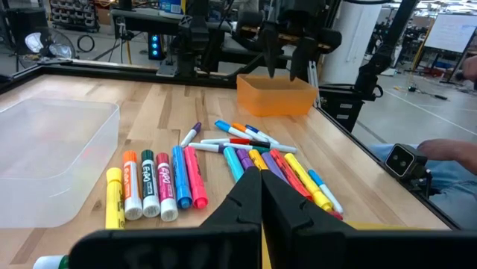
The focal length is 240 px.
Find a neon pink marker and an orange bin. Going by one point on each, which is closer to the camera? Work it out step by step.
Neon pink marker: pixel (196, 182), depth ≈ 31.1 cm
Orange bin: pixel (276, 96), depth ≈ 57.9 cm
Compare the depths: 31.1 < 57.9
Closer: neon pink marker
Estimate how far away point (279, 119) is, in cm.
59.1
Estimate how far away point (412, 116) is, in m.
3.166
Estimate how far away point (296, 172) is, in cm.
36.6
